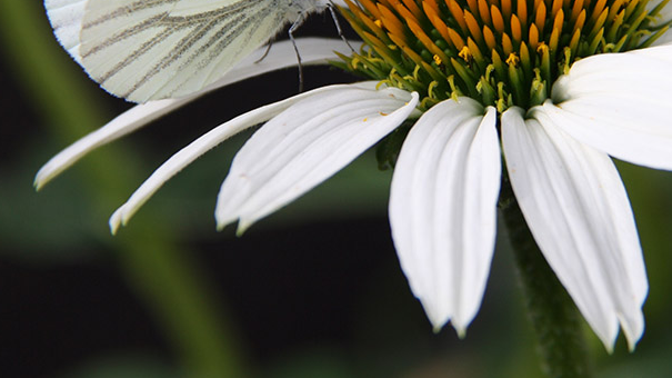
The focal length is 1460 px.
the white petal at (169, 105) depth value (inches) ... 4.7
